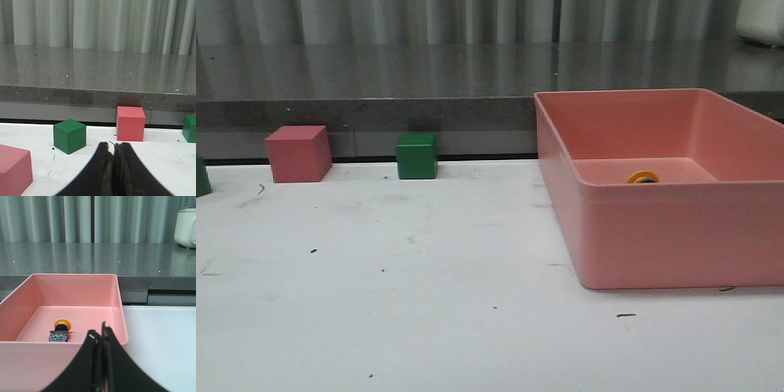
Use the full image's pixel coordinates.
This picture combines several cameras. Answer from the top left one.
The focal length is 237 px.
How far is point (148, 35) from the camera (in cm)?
113.2
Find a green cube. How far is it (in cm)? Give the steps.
Location: (69, 135)
Opposite edges: (69, 119), (69, 154)
Size in the image = 154 − 119 = 35 px
Real size ≈ 7.3 cm
Distance = focal length × real size ÷ size in the image = 237 × 7.3 ÷ 35 = 49.4 cm
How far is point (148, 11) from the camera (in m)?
1.086
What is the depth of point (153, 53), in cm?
117.5
